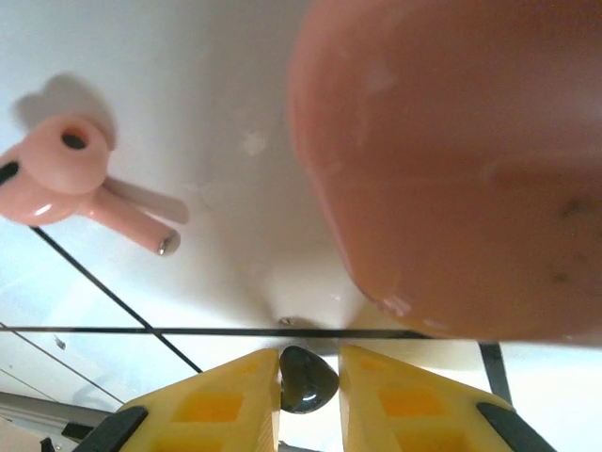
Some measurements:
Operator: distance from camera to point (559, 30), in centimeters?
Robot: ~3.8 cm
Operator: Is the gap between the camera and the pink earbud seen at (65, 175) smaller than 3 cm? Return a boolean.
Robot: False
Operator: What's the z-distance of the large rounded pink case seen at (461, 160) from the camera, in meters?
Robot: ~0.048 m
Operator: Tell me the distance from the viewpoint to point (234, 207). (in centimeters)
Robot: ~6.8 cm
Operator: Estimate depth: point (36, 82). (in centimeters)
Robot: ~6.0 cm
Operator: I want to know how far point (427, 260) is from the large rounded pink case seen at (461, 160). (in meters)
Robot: ~0.019 m
